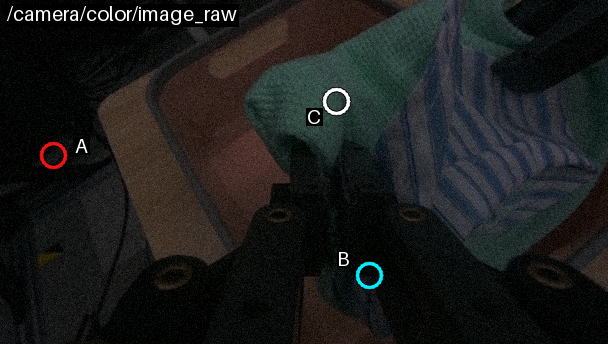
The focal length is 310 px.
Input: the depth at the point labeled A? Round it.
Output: 126 centimetres
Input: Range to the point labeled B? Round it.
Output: 9 centimetres
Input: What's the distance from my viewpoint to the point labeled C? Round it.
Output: 10 centimetres
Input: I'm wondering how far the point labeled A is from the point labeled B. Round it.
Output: 157 centimetres
